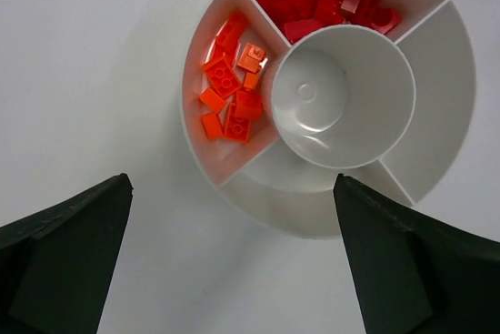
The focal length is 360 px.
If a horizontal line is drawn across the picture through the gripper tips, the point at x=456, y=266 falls below it.
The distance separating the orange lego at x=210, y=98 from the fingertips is 0.079 meters.
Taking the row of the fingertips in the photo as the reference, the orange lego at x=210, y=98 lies above it.
